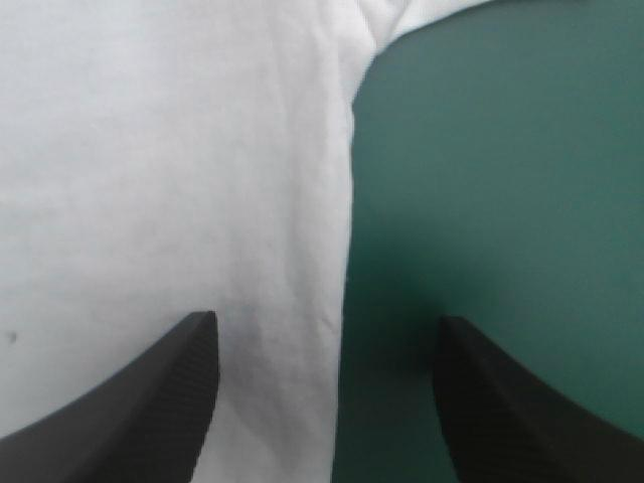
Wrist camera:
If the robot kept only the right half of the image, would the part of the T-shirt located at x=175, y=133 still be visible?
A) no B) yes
A)
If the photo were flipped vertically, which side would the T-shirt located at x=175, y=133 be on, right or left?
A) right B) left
B)
